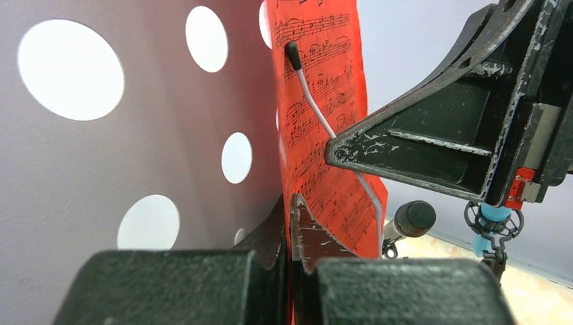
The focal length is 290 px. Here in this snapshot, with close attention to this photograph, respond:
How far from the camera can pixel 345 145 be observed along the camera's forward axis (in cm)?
15.7

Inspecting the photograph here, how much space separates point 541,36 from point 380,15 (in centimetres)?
63.8

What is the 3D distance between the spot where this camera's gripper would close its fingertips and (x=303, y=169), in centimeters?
2.3

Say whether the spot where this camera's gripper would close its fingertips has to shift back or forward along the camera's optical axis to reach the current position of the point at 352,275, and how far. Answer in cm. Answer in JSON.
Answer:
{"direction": "back", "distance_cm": 11.7}

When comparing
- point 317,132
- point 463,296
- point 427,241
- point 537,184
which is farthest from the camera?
point 427,241

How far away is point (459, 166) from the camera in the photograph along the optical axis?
0.154 meters

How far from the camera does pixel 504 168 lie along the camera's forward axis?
0.445 ft

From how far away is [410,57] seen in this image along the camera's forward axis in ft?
2.228

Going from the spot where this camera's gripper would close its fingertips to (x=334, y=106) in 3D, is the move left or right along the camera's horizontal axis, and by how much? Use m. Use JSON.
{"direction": "right", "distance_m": 0.030}

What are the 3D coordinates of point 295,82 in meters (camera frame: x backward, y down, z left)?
(-0.155, -0.043, -0.002)

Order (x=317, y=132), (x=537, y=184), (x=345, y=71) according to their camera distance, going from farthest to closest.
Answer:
(x=345, y=71) > (x=317, y=132) > (x=537, y=184)

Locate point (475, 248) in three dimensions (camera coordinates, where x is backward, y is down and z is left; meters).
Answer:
(-0.568, 0.168, -0.362)

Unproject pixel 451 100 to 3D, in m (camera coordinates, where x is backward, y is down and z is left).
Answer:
(-0.147, -0.031, -0.081)

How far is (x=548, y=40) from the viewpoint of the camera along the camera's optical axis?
0.414 feet

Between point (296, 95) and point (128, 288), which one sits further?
point (296, 95)

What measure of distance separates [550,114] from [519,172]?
0.092 feet

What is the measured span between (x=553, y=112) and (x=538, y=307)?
27.84 inches

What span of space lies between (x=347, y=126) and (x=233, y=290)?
0.200 meters

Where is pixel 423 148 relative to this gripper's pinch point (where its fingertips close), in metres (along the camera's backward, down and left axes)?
(-0.004, -0.027, -0.070)

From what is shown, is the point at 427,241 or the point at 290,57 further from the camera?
the point at 427,241

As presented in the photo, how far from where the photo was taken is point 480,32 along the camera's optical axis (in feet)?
0.507

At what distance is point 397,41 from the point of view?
0.684m

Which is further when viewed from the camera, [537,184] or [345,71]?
[345,71]

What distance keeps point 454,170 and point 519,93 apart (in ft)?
0.150

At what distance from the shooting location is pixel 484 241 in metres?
0.546

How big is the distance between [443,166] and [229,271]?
15.0 cm

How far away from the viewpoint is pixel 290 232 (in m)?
0.096
